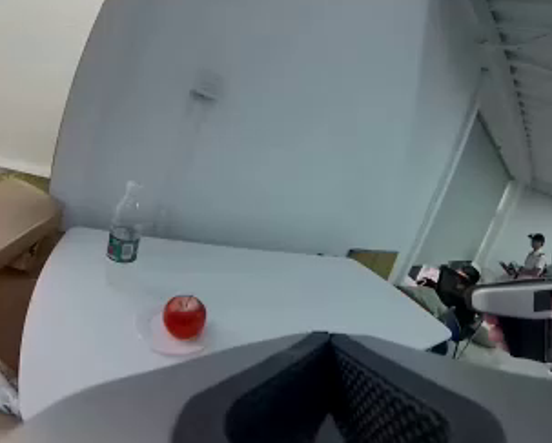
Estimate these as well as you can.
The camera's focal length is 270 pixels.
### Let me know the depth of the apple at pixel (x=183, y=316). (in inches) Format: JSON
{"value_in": 19}

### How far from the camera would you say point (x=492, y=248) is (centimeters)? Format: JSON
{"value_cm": 427}

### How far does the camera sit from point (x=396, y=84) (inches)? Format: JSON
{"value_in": 47}

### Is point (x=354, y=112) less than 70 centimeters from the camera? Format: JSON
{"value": false}

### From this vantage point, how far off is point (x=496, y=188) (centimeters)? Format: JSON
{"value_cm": 357}

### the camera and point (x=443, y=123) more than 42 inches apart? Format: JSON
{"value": true}

